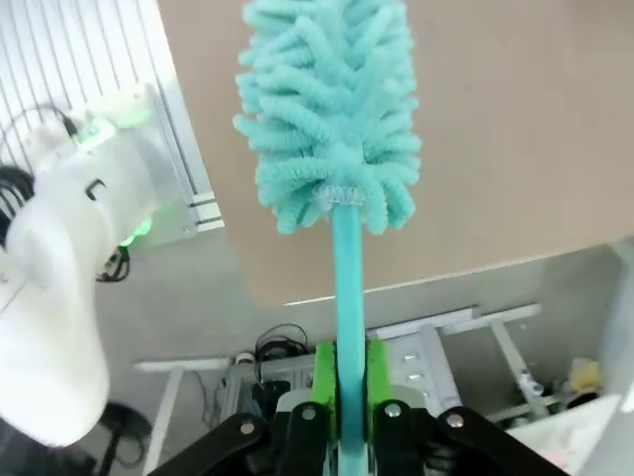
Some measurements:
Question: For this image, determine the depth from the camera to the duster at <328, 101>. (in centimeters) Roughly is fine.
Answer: The duster at <328, 101> sits about 12 cm away.

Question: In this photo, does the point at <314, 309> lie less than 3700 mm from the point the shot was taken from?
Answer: Yes

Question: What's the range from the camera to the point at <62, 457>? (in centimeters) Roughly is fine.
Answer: Roughly 164 cm from the viewpoint.

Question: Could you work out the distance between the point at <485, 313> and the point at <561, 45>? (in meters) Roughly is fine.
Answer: About 1.42 m apart.

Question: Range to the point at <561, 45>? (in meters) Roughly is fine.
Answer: 0.35 m, roughly.

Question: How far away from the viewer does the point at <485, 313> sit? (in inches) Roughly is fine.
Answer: I'd say 63 in.

